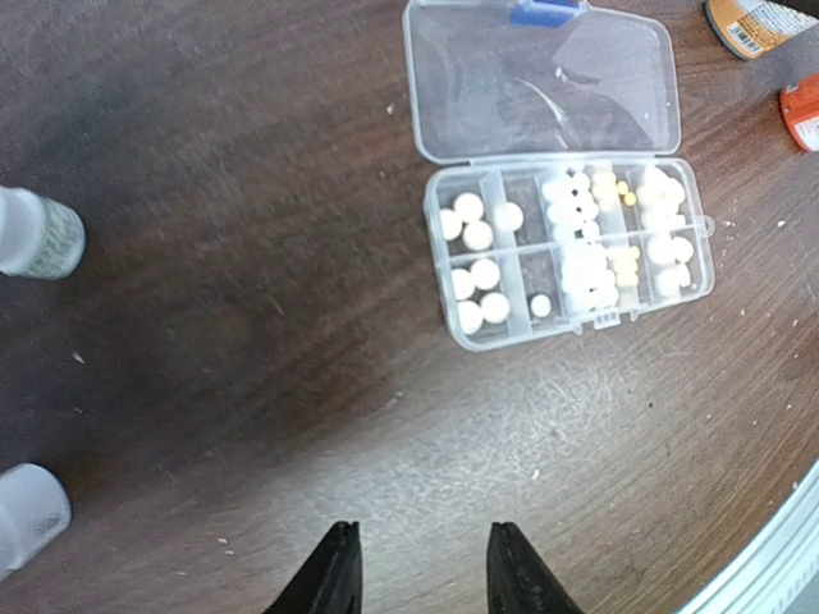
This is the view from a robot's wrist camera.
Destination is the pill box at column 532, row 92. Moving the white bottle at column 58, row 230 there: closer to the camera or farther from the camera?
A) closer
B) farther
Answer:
B
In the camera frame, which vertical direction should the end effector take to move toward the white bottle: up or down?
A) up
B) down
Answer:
A
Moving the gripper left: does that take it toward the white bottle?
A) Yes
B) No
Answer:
A
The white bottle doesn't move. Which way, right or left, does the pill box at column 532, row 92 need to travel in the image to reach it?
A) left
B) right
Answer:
A
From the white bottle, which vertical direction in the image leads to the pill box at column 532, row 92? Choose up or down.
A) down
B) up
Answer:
B
